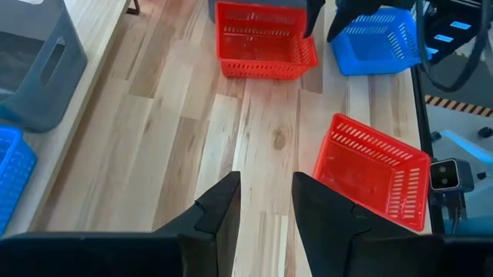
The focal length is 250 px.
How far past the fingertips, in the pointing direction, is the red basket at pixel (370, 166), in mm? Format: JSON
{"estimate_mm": 263}
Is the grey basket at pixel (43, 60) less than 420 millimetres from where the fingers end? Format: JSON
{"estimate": true}
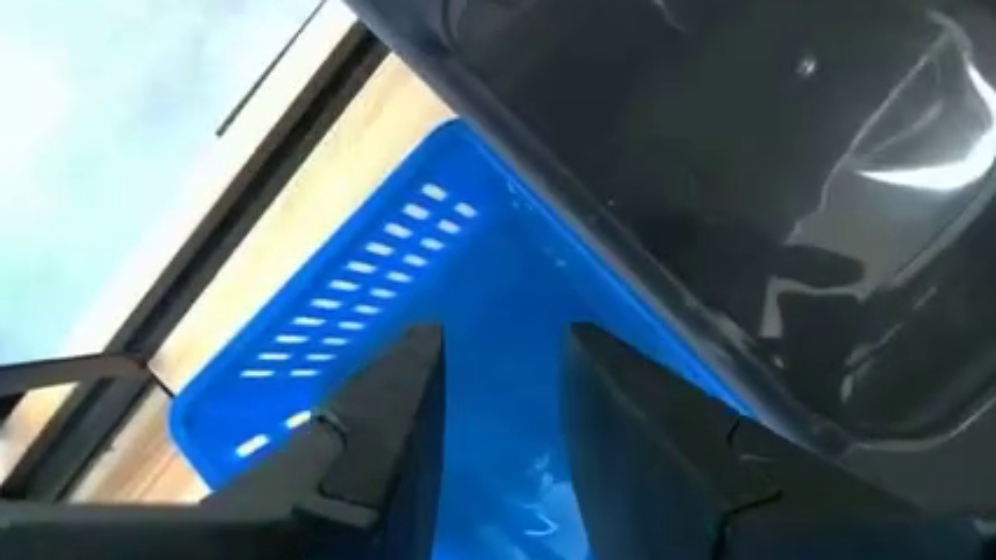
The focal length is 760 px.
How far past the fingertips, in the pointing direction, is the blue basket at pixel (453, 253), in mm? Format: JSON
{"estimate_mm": 122}
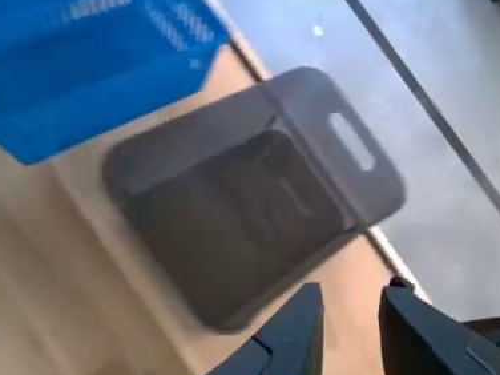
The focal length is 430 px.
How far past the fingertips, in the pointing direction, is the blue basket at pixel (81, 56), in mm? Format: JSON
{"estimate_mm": 274}
